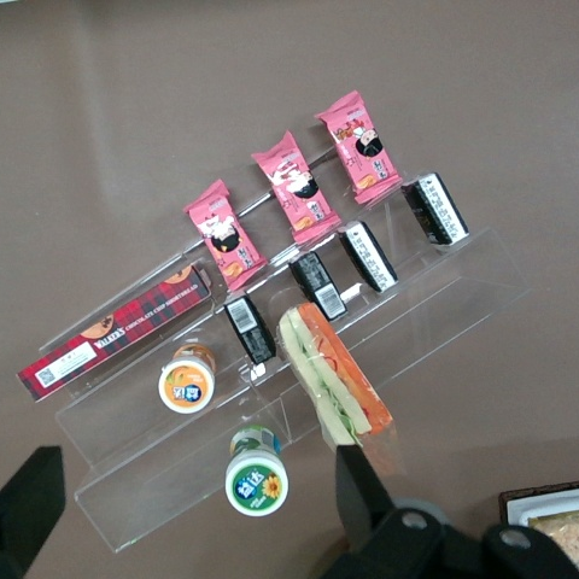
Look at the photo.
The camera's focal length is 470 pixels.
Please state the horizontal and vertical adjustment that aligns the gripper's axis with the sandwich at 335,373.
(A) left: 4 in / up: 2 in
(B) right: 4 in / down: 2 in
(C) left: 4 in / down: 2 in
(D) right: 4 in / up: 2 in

B

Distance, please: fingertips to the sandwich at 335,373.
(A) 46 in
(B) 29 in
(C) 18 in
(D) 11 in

D

